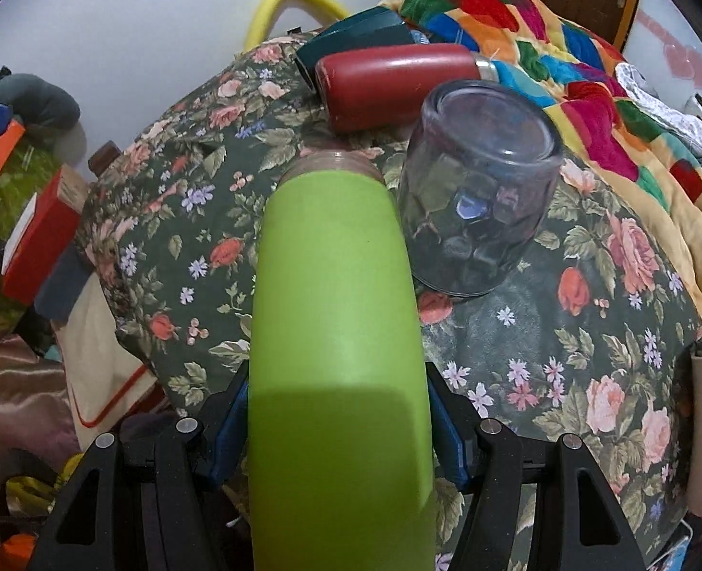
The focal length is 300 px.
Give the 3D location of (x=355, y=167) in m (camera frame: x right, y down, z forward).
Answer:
(0.002, -0.046, 0.109)

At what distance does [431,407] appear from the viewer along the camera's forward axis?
0.282 feet

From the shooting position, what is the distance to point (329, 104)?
0.158m

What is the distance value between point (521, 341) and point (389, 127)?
0.548 feet

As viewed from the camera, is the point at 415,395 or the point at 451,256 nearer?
the point at 415,395

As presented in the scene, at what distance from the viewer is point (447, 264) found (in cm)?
12.4

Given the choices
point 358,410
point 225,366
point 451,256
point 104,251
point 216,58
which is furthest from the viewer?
point 216,58

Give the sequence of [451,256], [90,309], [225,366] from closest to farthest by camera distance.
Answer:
1. [451,256]
2. [225,366]
3. [90,309]

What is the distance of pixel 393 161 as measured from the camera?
18.1 centimetres

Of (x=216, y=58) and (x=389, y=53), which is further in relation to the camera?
(x=216, y=58)

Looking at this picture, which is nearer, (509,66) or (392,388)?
(392,388)

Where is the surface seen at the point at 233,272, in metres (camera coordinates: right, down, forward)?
(-0.068, -0.008, 0.163)

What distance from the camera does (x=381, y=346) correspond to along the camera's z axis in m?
0.079

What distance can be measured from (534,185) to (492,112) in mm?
30

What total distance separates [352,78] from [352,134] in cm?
5.0

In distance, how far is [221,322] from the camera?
152 millimetres

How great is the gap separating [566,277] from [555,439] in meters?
0.090

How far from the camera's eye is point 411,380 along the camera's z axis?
7.9 cm

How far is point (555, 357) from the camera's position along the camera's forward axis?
0.126 m

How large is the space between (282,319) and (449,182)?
69 millimetres

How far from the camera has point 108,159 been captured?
358mm

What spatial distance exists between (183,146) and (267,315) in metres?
0.313

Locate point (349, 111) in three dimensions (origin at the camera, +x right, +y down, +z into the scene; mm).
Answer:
(0, -107, 161)
